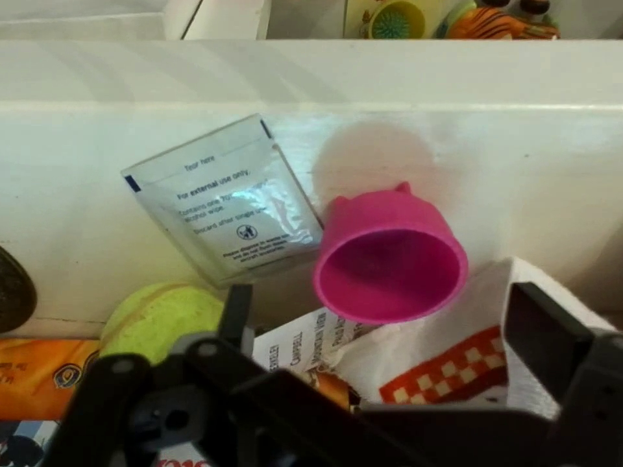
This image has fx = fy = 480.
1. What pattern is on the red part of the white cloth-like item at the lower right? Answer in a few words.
Pale checkered squares
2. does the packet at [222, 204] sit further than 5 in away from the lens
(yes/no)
yes
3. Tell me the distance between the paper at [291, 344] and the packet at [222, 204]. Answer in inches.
2.8
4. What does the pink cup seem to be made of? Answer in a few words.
Silicone or soft plastic
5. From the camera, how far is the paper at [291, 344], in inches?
8.5
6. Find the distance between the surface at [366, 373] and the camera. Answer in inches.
9.3
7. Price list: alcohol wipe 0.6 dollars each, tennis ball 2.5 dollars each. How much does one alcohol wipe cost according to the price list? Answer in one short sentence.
One alcohol wipe costs 0.6 dollars.
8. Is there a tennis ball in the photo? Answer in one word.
Yes
